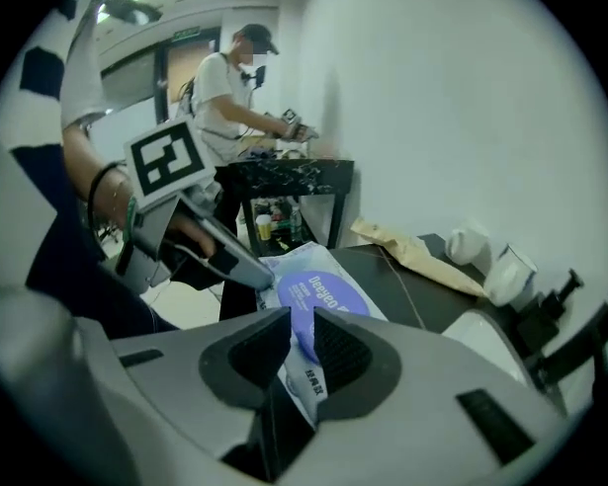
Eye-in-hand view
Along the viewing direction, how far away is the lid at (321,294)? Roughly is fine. 14 cm.
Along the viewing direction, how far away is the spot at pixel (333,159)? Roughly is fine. 53 cm.
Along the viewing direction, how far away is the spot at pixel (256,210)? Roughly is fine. 120 cm.
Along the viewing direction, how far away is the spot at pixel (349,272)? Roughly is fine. 21 cm.
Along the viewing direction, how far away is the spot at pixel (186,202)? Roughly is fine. 9 cm.
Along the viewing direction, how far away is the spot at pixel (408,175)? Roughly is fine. 36 cm.
